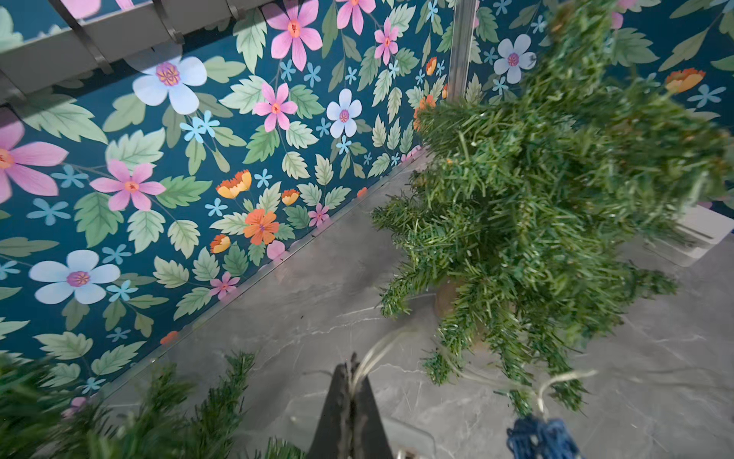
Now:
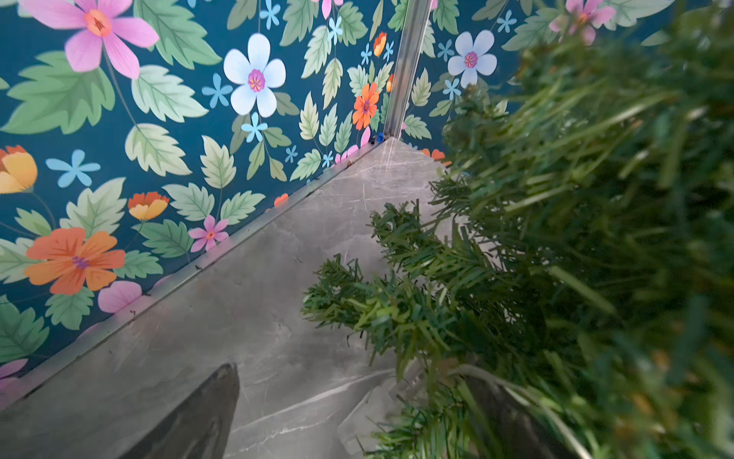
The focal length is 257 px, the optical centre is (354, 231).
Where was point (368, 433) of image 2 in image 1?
[416, 326]
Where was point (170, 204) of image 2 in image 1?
[299, 196]
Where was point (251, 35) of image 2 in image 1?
[341, 91]
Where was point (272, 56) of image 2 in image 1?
[353, 99]
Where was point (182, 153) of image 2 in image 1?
[306, 165]
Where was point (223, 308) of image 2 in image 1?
[329, 256]
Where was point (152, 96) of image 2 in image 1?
[293, 137]
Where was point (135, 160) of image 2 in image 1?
[285, 171]
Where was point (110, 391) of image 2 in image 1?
[277, 293]
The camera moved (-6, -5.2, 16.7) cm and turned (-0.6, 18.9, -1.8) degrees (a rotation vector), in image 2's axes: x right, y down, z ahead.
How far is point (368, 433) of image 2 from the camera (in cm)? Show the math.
Match in image 1: (416, 326)
Lens distortion: small, but non-square pixels can throw off triangulation
Estimated depth: about 26.3 cm
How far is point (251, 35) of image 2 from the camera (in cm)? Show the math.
Match in image 1: (341, 91)
Lens distortion: small, but non-square pixels can throw off triangulation
Estimated depth: about 29.6 cm
